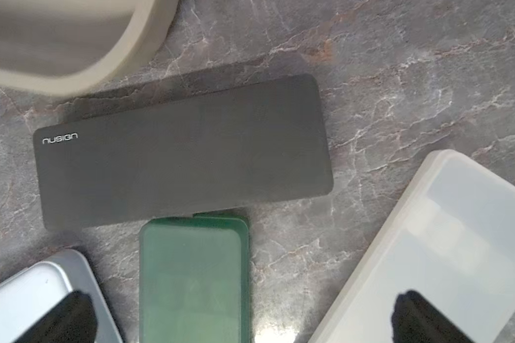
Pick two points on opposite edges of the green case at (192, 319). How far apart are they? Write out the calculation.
Actual size ≈ 7.0 cm
Opposite edges: (139, 319), (251, 319)
Size in the image = 251 - 139 = 112 px
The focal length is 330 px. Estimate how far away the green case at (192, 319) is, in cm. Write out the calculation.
Distance = focal length · actual size / size in the image = 330 · 7.0 / 112 = 20.6 cm
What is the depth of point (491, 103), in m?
0.198
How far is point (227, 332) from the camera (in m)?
0.196
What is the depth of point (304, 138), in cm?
19.4
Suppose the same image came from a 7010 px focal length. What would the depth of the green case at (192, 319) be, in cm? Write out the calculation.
Distance = focal length · actual size / size in the image = 7010 · 7.0 / 112 = 438.1 cm
